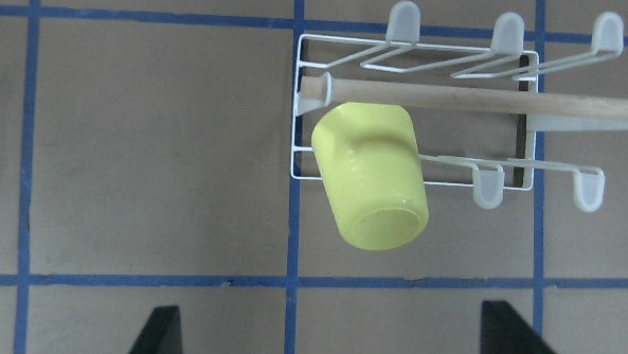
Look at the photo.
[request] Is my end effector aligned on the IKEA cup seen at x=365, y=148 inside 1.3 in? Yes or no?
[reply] no
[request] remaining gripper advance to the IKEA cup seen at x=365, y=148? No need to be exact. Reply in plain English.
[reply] Depth-wise, along the approach, the IKEA cup seen at x=365, y=148 lies in front of the fingers by 6 in.
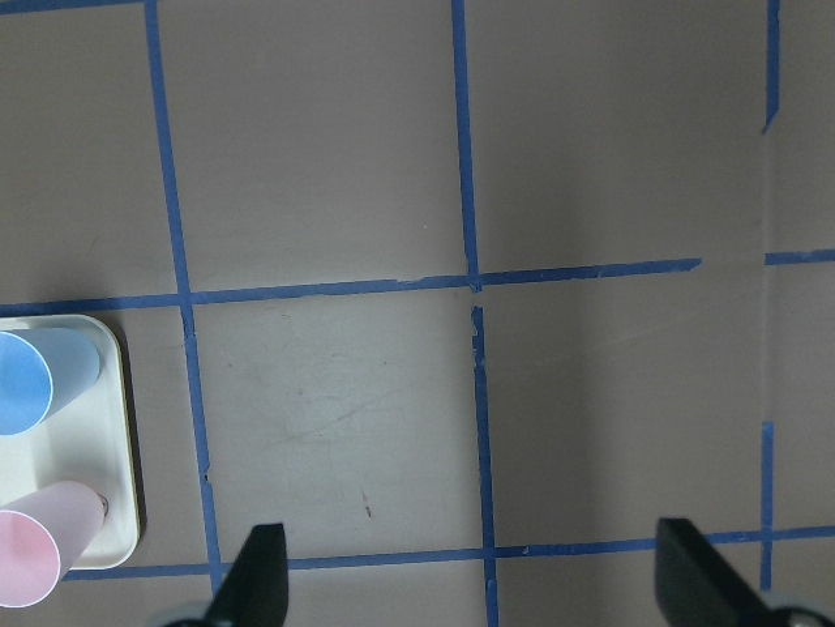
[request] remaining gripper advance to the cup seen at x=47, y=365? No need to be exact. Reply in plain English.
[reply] Depth-wise, along the approach, the cup seen at x=47, y=365 lies in front of the fingers by 10 in.
